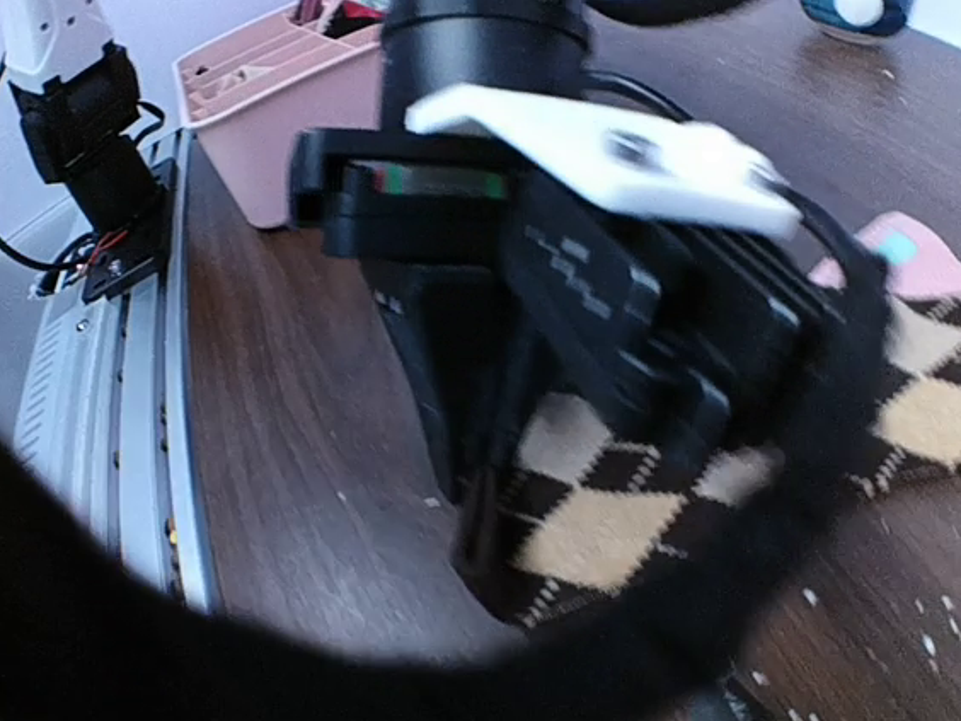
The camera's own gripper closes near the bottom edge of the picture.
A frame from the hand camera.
Operator question: is the argyle sock @ (648, 515) on the right of the gripper? Reply YES or NO.
YES
Is the tray @ (247, 115) within a radius of 70 cm around the gripper fingertips? Reply YES or NO.
YES
How far is it, along the gripper's heading, from the fingertips to the argyle sock @ (648, 515)?
around 7.5 cm
